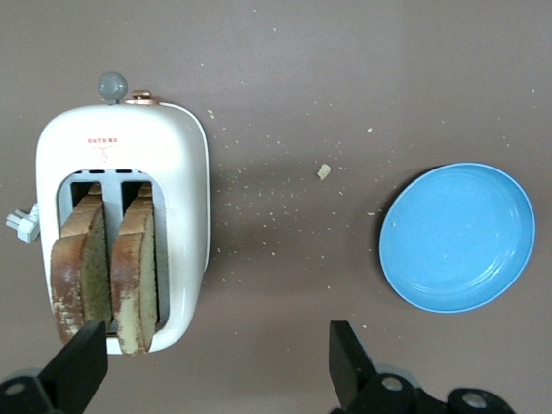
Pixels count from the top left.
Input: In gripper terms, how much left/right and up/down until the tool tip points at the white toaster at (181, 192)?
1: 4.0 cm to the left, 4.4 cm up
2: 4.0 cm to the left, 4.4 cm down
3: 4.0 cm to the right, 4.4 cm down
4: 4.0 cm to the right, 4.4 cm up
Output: 1
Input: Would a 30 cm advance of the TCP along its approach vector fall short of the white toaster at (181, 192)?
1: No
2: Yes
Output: 1
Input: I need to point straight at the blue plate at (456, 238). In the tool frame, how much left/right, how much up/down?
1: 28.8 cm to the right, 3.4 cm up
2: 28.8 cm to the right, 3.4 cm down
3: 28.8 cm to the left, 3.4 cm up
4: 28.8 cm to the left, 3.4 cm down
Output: 2
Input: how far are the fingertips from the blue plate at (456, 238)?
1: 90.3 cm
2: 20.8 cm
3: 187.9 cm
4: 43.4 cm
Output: 4
